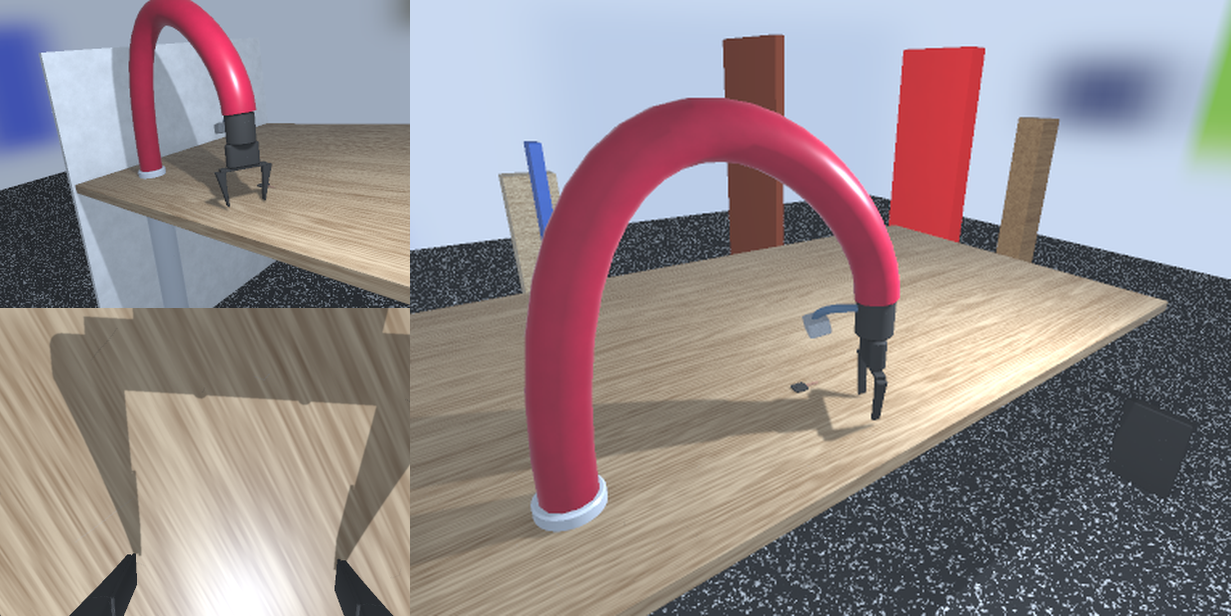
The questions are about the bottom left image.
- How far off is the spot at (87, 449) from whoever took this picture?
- The distance from the camera to the spot at (87, 449) is 16.8 cm.
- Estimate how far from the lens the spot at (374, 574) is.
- From the lens, the spot at (374, 574) is about 16.8 cm away.
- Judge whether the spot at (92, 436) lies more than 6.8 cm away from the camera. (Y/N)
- Y
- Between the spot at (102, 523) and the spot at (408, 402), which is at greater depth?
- Out of the spot at (102, 523) and the spot at (408, 402), the one further from the camera is the spot at (102, 523).
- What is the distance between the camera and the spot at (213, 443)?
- From where the picture was taken, the spot at (213, 443) is about 16.1 cm away.
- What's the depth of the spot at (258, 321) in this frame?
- The estimated depth of the spot at (258, 321) from the camera is 14.5 cm.
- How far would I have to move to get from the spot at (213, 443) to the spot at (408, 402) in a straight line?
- From the spot at (213, 443) to the spot at (408, 402) it is 7.8 cm.
